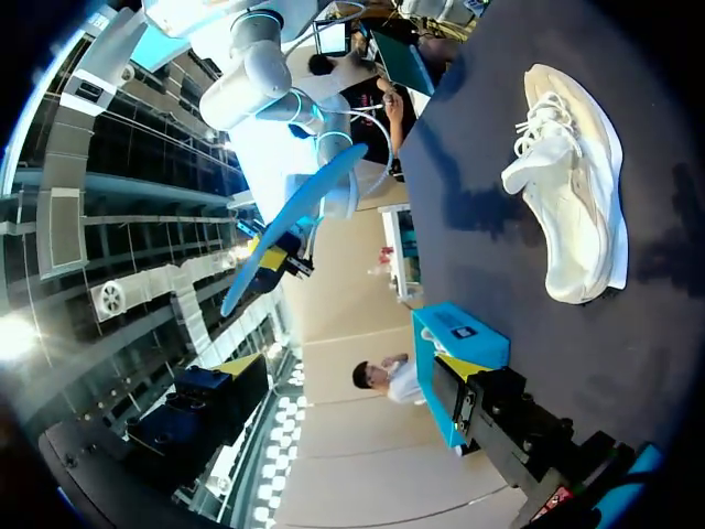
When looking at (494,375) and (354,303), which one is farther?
(354,303)

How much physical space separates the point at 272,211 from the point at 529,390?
223.2cm

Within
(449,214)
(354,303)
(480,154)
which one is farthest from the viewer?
(354,303)

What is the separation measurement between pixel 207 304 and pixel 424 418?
5.496 meters

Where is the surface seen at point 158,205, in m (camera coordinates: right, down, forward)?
(-4.255, -1.419, 3.701)

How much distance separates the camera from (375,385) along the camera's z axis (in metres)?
1.731

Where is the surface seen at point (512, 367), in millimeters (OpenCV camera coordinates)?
(357, 215, 388)

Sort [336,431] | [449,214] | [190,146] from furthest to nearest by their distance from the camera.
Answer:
[190,146] → [336,431] → [449,214]

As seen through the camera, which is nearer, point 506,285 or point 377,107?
point 506,285

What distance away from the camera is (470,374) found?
2.94 inches

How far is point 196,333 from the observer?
4146mm

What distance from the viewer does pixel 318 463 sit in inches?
57.95

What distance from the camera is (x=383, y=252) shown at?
198.0cm

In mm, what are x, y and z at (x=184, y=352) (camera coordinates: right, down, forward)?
(-3776, 1876, 4077)

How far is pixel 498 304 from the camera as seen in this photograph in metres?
0.448

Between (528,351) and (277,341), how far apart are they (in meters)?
7.359

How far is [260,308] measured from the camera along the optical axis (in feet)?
21.108

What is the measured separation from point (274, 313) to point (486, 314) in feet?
22.637

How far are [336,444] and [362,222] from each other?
2.224m

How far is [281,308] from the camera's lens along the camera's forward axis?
6.782 metres

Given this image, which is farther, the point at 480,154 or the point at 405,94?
the point at 405,94

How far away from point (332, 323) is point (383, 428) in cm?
142.8

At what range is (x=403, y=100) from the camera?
103.2 cm
